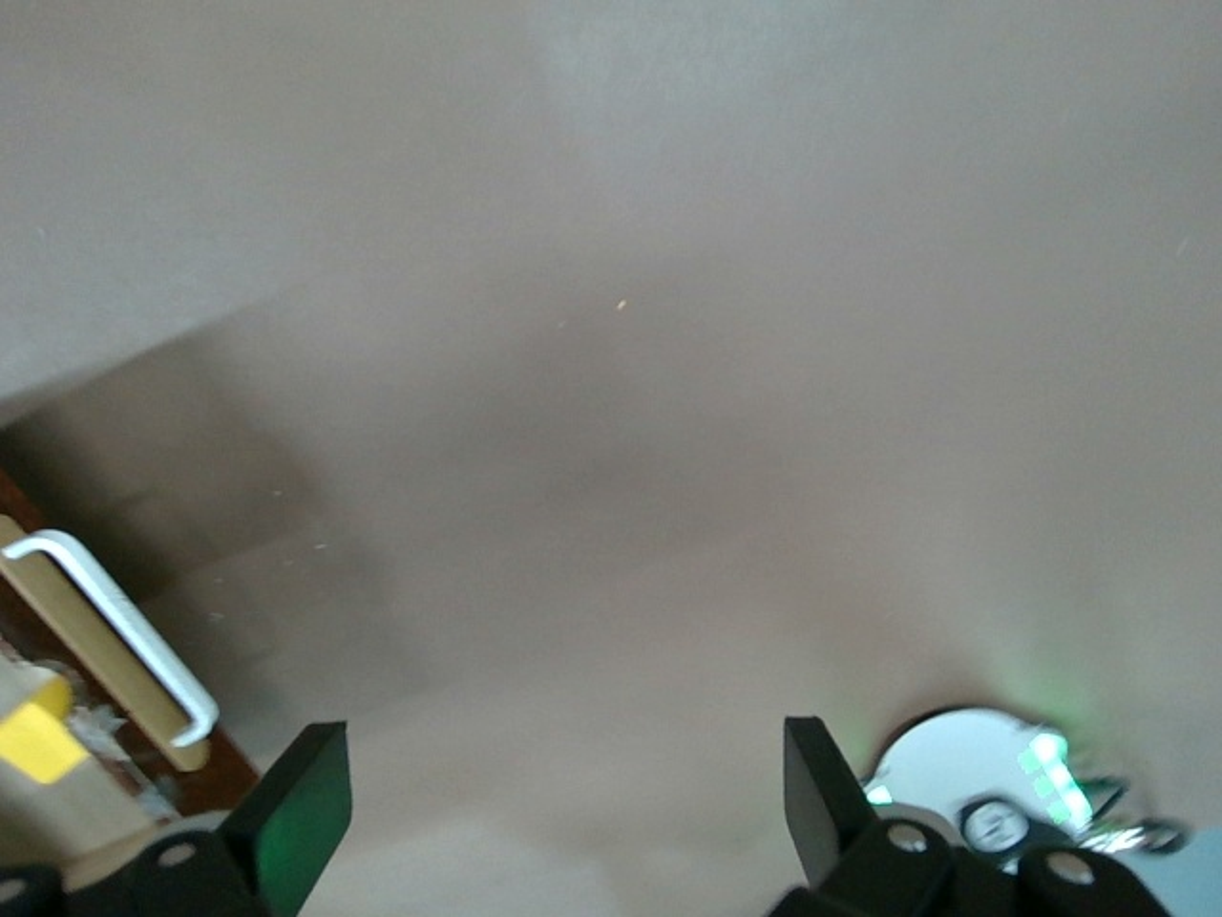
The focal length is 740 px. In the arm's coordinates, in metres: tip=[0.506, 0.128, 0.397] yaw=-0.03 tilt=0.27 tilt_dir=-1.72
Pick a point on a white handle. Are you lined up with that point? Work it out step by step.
White handle: pixel (83, 568)
Spot straight below the gripper: (612, 336)
Error right in the picture ≈ -0.318 m
Error up in the picture ≈ -0.105 m
Picture right, in the arm's axes = (cos(yaw), sin(yaw)) = (cos(-0.03), sin(-0.03)) = (1.000, -0.030)
Picture up, in the arm's axes = (-sin(yaw), cos(yaw)) = (0.030, 1.000)
Move = error right × picture right + error up × picture up = -0.318 × (1.000, -0.030) + (-0.105) × (0.030, 1.000) = (-0.321, -0.095) m
Target = tip + move = (0.506, 0.128) + (-0.321, -0.095) = (0.185, 0.033) m
Distance to move = √((-0.321)² + (-0.095)²) = 0.335 m
Lined up (within 0.02 m)? 0.335 ≥ 0.02, so no
